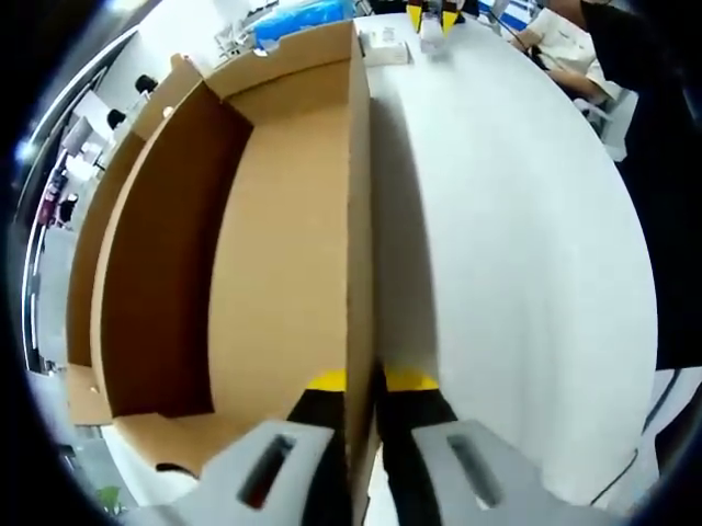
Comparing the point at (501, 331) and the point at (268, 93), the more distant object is the point at (268, 93).
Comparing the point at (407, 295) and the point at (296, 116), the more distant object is the point at (296, 116).
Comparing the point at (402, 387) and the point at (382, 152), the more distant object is the point at (382, 152).
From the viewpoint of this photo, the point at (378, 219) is 0.151 metres away.
